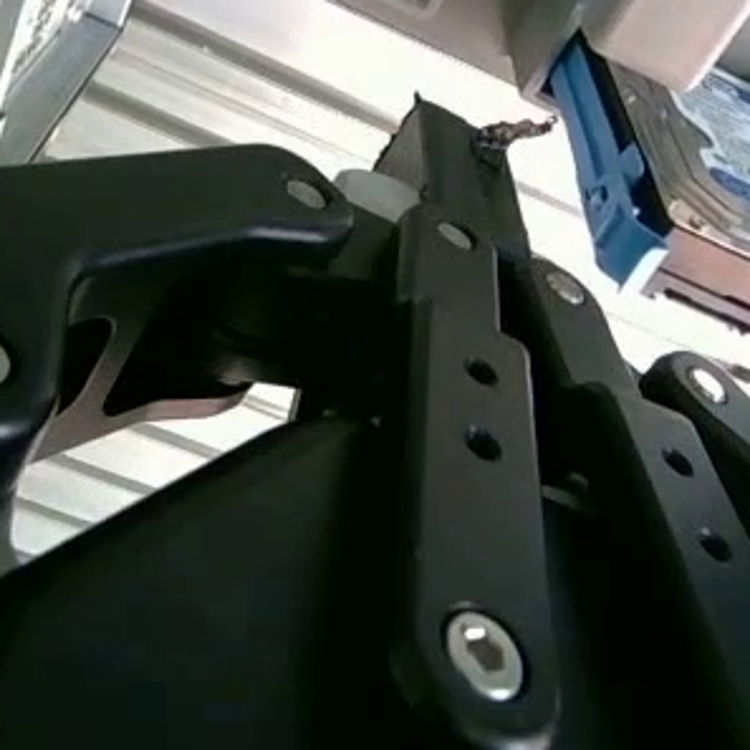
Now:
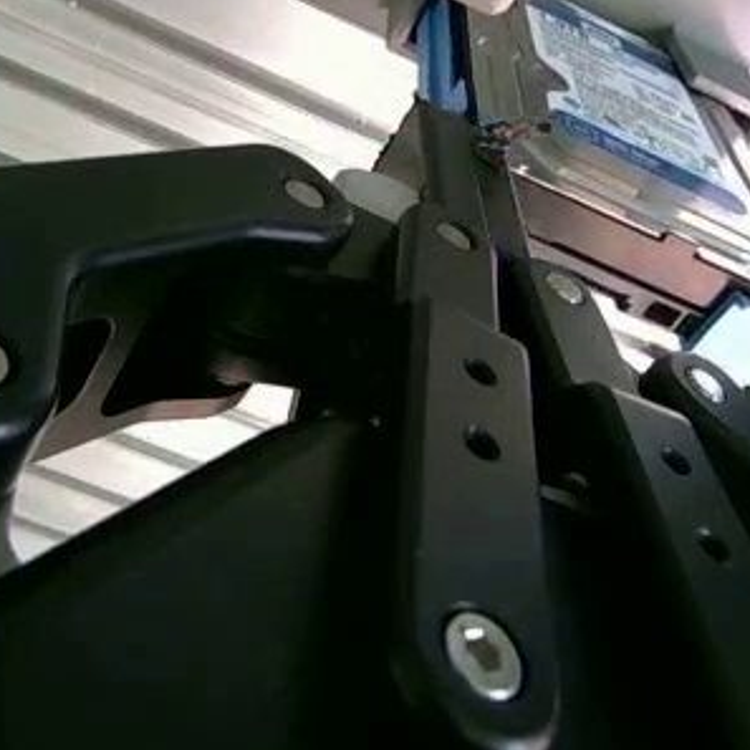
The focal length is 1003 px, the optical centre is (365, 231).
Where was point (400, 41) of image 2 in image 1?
[534, 91]
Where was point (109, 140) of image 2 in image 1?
hidden
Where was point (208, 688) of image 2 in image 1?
on the gripper
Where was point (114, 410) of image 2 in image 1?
on the gripper
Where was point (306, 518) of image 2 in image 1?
on the gripper
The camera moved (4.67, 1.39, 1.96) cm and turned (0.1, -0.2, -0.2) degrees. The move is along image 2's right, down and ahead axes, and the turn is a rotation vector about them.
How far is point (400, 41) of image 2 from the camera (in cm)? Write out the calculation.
Same point in image 1: (534, 91)
Lens distortion: small
With the camera's turn undone = (534, 91) rotated by (-0.1, 0.2, 0.2) degrees = (538, 93)
Parallax in x = 538 − 400 = 138 px
Pixels from centre = 538 − 365 = 173 px
Depth = (focal length × move right − pixels from centre × move ahead) ÷ parallax = (1003 × 4.67 − 173 × 1.96) ÷ 138 = (4684.01 − 339.08) ÷ 138 = 4344.93 ÷ 138 = 31.5 cm
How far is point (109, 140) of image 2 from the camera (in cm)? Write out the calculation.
Same point in image 1: hidden, so can't triangulate
Depth ≈ 38.9 cm
